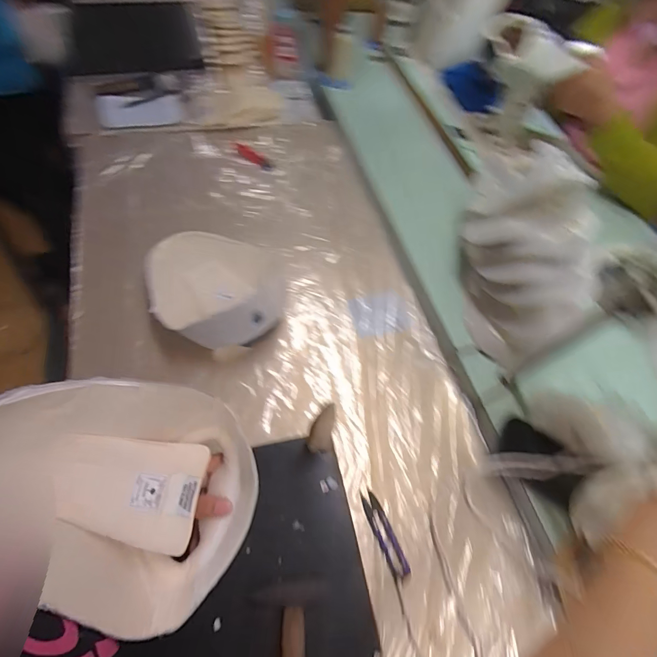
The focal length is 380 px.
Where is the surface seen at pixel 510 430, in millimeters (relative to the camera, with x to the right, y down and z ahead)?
(245, 138, 513)

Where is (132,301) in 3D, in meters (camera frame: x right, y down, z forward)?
(-0.314, -0.043, 0.610)

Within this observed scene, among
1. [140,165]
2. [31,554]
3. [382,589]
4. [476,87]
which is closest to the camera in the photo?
[31,554]

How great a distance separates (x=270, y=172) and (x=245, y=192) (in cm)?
6.9

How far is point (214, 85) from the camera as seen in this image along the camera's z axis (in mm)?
880

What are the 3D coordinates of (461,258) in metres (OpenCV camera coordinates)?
(0.227, -0.120, 0.653)

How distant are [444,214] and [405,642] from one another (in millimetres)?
938

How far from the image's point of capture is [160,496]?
1.110 ft

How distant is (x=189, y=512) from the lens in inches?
13.92

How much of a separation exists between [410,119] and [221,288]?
623mm

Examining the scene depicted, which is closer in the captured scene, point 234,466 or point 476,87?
point 234,466

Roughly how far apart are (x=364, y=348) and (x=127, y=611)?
0.405 m

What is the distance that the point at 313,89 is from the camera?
89.4 centimetres

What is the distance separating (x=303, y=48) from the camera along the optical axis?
87.9 centimetres

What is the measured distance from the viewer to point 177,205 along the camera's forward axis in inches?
26.98

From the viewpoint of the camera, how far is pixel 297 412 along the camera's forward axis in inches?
20.48

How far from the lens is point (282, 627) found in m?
0.375

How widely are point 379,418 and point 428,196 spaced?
2.378 feet

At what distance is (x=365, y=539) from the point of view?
0.450 metres

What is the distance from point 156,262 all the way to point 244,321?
20.0 cm

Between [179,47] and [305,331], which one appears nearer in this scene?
[305,331]

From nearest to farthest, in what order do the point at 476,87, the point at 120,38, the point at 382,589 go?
the point at 382,589
the point at 476,87
the point at 120,38

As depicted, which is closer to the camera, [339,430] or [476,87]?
[339,430]
